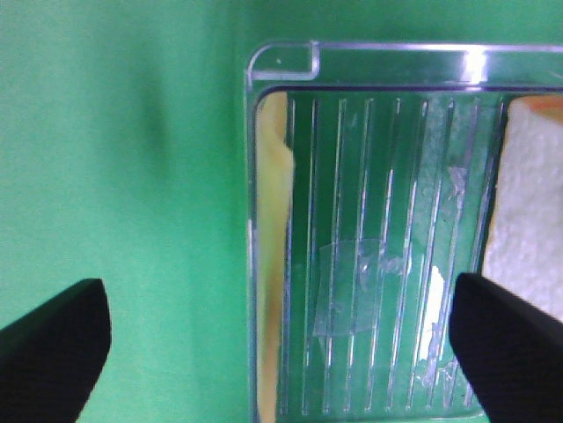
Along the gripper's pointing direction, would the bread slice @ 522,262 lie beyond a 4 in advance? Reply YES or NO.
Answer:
NO.
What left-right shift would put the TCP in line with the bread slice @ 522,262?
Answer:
Right by 3.8 in.
